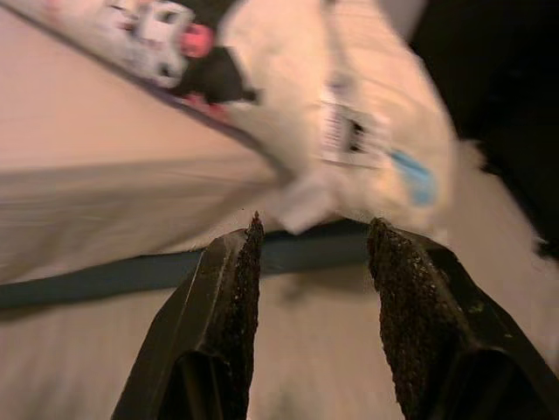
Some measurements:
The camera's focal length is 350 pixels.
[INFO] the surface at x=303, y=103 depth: 14.8 inches.
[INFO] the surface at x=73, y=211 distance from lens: 19.1 inches.
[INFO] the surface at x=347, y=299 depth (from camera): 32.8 inches.
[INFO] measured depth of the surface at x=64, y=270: 23.4 inches.
